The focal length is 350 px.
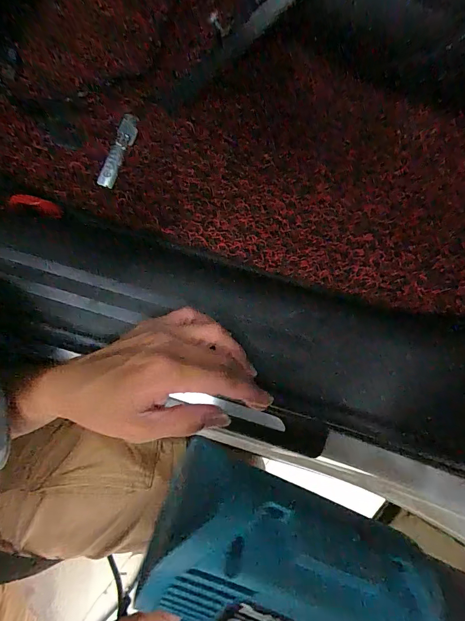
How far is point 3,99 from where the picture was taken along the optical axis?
28.3 centimetres

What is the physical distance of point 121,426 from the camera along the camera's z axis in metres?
0.223

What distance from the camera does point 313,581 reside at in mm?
157

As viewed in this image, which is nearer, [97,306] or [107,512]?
[97,306]

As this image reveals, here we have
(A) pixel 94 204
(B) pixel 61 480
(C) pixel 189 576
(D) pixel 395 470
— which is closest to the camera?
(C) pixel 189 576

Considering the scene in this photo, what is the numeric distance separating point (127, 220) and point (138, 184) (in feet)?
0.105

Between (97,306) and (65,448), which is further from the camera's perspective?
(65,448)

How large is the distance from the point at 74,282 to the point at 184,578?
0.223 meters

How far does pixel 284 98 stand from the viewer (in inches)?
12.84

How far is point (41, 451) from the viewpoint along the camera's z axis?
1.275 feet

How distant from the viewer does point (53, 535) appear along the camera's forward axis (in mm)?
390

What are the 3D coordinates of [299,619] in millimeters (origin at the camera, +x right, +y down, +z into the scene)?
(29, 134, 152)

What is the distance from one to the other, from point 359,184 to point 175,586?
0.312 metres

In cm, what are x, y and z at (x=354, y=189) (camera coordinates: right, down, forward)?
(10.8, -10.7, 31.2)

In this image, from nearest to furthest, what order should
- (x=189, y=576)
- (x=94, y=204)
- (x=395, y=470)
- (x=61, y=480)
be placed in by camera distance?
(x=189, y=576)
(x=395, y=470)
(x=94, y=204)
(x=61, y=480)

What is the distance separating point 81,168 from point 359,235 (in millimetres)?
248

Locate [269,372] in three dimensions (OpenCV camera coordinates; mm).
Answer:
(29, 50, 283)

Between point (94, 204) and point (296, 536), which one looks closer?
point (296, 536)

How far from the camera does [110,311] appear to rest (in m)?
0.286

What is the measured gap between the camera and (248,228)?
30.5 centimetres

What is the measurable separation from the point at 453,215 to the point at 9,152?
377mm

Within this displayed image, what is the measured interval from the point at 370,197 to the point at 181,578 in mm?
301

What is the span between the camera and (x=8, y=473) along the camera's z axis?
374 millimetres
